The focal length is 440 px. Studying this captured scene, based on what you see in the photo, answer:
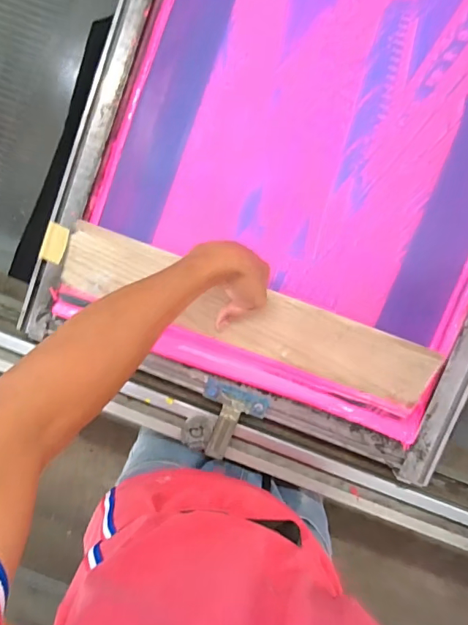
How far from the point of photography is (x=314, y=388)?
56.2cm

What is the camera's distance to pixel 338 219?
56.9 centimetres

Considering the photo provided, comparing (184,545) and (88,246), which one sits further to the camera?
(88,246)

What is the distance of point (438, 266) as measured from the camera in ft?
1.863

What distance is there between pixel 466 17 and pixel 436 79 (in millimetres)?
74

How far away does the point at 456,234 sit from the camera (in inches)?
21.99

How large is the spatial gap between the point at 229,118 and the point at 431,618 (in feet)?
5.081

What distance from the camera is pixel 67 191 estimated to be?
1.871ft

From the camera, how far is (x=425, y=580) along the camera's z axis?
139.1cm

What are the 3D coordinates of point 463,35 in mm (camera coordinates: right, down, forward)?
(275, -331, 530)

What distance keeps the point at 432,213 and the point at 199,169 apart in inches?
11.90

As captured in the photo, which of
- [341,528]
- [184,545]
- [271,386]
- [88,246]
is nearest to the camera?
[184,545]

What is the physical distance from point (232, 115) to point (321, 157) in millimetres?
126

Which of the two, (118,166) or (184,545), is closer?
(184,545)

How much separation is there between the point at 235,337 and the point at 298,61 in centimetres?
35.1

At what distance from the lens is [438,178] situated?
0.552 meters

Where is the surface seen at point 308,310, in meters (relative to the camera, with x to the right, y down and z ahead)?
(0.089, -0.002, 0.526)

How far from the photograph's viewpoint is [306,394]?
0.565 m

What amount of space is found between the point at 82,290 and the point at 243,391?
237mm

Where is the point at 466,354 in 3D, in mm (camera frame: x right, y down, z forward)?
(287, 52, 547)

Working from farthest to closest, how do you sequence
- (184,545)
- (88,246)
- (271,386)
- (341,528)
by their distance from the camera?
(341,528) → (271,386) → (88,246) → (184,545)

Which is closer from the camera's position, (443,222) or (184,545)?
(184,545)

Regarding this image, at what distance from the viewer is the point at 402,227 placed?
1.852 ft
